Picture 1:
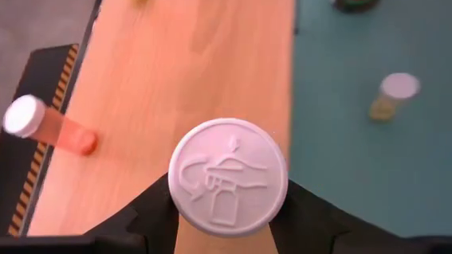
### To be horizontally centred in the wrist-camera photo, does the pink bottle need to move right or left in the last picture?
right

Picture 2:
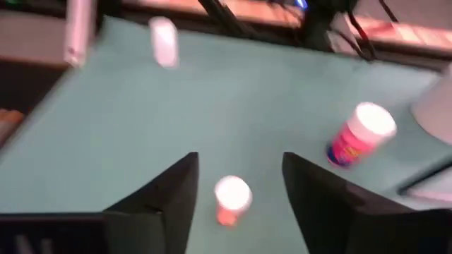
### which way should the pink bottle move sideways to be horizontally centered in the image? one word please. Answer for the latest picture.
left

